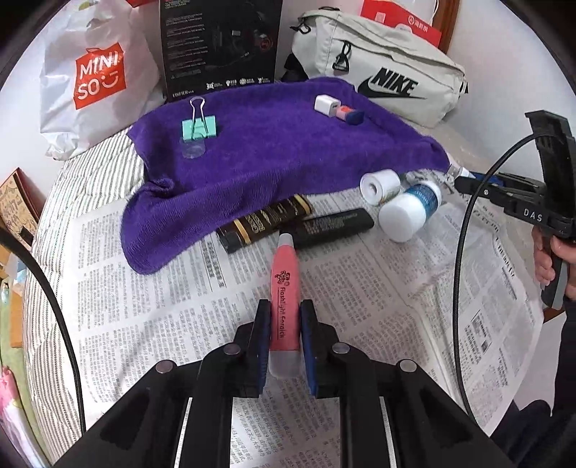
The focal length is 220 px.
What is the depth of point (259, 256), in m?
0.160
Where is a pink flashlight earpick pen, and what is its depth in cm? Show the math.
Pixel: (285, 299)
Endpoints: (271, 306), (299, 306)
Apparent size = 299 − 271 = 28 px
Real size ≈ 1.5 cm
Depth = focal length × real size ÷ apparent size = 220 × 1.5 ÷ 28 = 11.8 cm
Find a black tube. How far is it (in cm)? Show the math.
Pixel: (333, 224)
Endpoints: (324, 215), (331, 242)
Apparent size = √((331 − 324)² + (242 − 215)²) = 28 px
Real size ≈ 2.2 cm
Depth = focal length × real size ÷ apparent size = 220 × 2.2 ÷ 28 = 17.3 cm
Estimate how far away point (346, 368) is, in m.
0.064
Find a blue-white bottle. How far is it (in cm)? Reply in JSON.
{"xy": [410, 211], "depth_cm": 15.4}
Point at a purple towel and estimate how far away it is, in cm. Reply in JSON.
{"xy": [274, 151], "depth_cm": 22.0}
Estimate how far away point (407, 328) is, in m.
0.132
